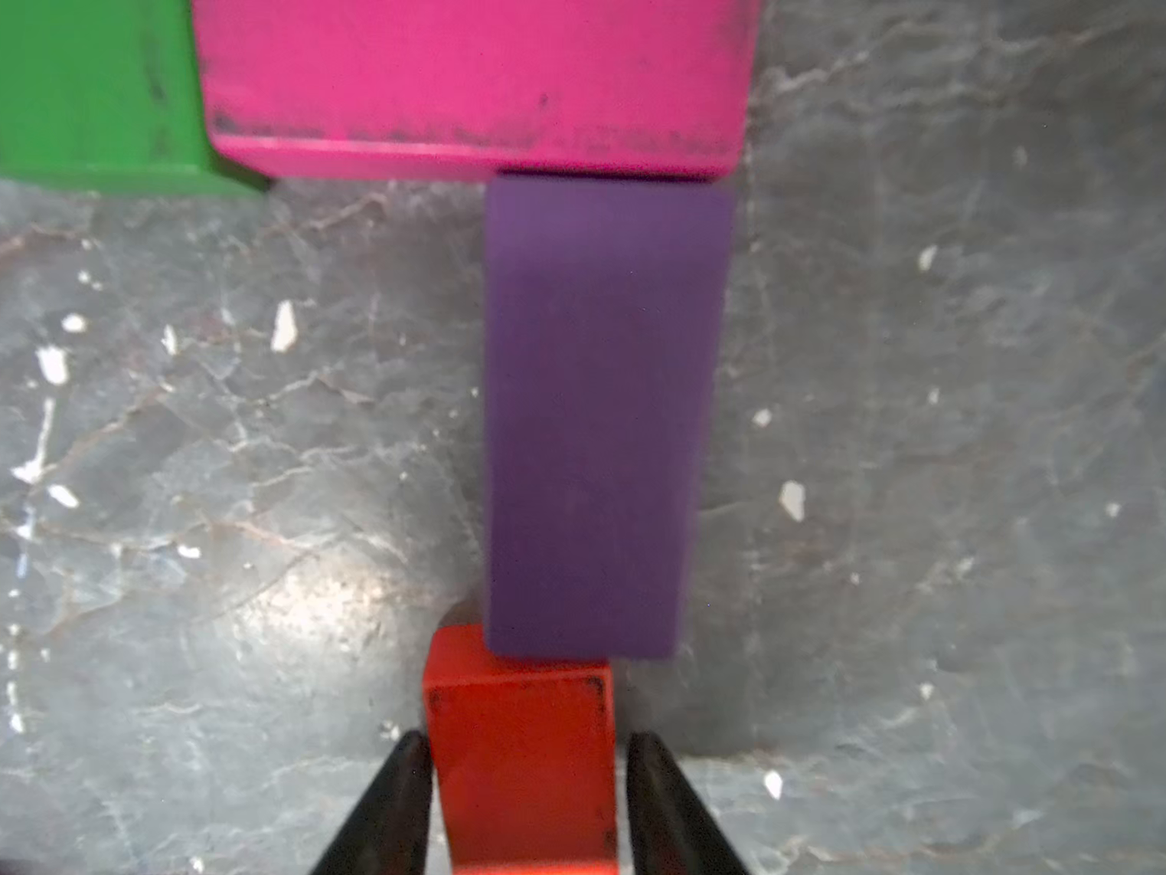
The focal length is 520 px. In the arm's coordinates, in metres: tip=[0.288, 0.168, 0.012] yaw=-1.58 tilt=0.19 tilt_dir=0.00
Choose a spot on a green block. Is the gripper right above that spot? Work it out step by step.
Green block: at (68, 86)
Going straight down, the gripper lands at: (540, 754)
Offset right in the image ≈ -0.052 m
Offset up in the image ≈ 0.096 m
Image right, in the arm's axes = (cos(yaw), sin(yaw)) = (cos(-1.58), sin(-1.58)) = (-0.009, -1.000)
Image up, in the arm's axes = (-sin(yaw), cos(yaw)) = (1.000, -0.009)
Move = offset right * image right + offset up * image up = -0.052 * (-0.009, -1.000) + 0.096 * (1.000, -0.009) = (0.096, 0.051) m
Goal = tip + move = (0.288, 0.168) + (0.096, 0.051) = (0.384, 0.219) m
Length of the move = sqrt(0.096^2 + 0.051^2) = 0.109 m
Lined up (within 0.02 m)? 0.109 >= 0.02, so no
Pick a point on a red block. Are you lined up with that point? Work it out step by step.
Red block: at (520, 779)
Going straight down, the gripper lands at: (540, 754)
Offset right in the image ≈ -0.003 m
Offset up in the image ≈ 0.005 m (as if seen from straight overhead; perspective puts the point's pixel below the landing spot)
Image right, in the arm's axes = (cos(yaw), sin(yaw)) = (cos(-1.58), sin(-1.58)) = (-0.009, -1.000)
Image up, in the arm's axes = (-sin(yaw), cos(yaw)) = (1.000, -0.009)
Move = offset right * image right + offset up * image up = -0.003 * (-0.009, -1.000) + 0.005 * (1.000, -0.009) = (0.005, 0.003) m
Goal = tip + move = (0.288, 0.168) + (0.005, 0.003) = (0.293, 0.171) m
Length of the move = sqrt(0.005^2 + 0.003^2) = 0.006 m
Lined up (within 0.02 m)? 0.006 < 0.02, so yes
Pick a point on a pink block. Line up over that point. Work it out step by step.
Pink block: at (466, 78)
Going straight down, the gripper lands at: (540, 754)
Offset right in the image ≈ -0.009 m
Offset up in the image ≈ 0.096 m
Image right, in the arm's axes = (cos(yaw), sin(yaw)) = (cos(-1.58), sin(-1.58)) = (-0.009, -1.000)
Image up, in the arm's axes = (-sin(yaw), cos(yaw)) = (1.000, -0.009)
Move = offset right * image right + offset up * image up = -0.009 * (-0.009, -1.000) + 0.096 * (1.000, -0.009) = (0.096, 0.008) m
Goal = tip + move = (0.288, 0.168) + (0.096, 0.008) = (0.384, 0.176) m
Length of the move = sqrt(0.096^2 + 0.008^2) = 0.096 m
Lined up before the move (within 0.02 m)? 0.096 >= 0.02, so no
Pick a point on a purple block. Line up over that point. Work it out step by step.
Purple block: at (592, 415)
Going straight down, the gripper lands at: (540, 754)
Offset right in the image ≈ 0.006 m
Offset up in the image ≈ 0.061 m
Image right, in the arm's axes = (cos(yaw), sin(yaw)) = (cos(-1.58), sin(-1.58)) = (-0.009, -1.000)
Image up, in the arm's axes = (-sin(yaw), cos(yaw)) = (1.000, -0.009)
Move = offset right * image right + offset up * image up = 0.006 * (-0.009, -1.000) + 0.061 * (1.000, -0.009) = (0.061, -0.007) m
Goal = tip + move = (0.288, 0.168) + (0.061, -0.007) = (0.349, 0.161) m
Length of the move = sqrt(0.061^2 + (-0.007)^2) = 0.061 m
Lined up before the move (within 0.02 m)? 0.061 >= 0.02, so no
